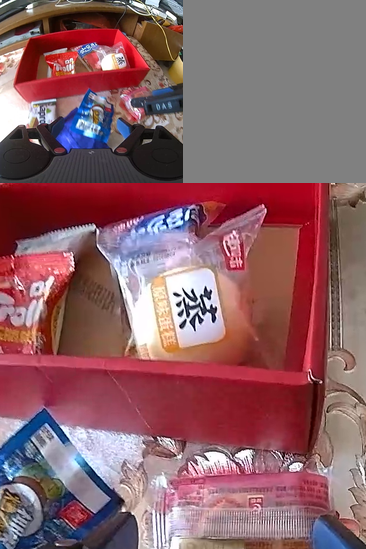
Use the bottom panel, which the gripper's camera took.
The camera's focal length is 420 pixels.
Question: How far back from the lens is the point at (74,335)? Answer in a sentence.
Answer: I'd estimate 0.274 meters.

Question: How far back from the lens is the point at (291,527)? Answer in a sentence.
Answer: I'd estimate 0.153 meters.

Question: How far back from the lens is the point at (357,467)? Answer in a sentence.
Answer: I'd estimate 0.184 meters.

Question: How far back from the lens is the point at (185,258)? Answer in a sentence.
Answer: I'd estimate 0.189 meters.

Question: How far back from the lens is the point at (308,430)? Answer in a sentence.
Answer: I'd estimate 0.171 meters.

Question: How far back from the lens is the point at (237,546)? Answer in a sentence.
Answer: I'd estimate 0.154 meters.

